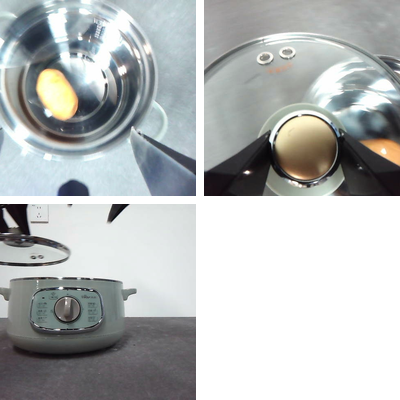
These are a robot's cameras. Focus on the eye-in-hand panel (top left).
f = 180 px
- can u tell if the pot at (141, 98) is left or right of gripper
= right
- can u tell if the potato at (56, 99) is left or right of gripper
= left
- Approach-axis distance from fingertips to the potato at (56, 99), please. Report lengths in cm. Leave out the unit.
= 14.6
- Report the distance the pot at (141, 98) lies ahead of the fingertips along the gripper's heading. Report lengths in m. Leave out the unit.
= 0.132
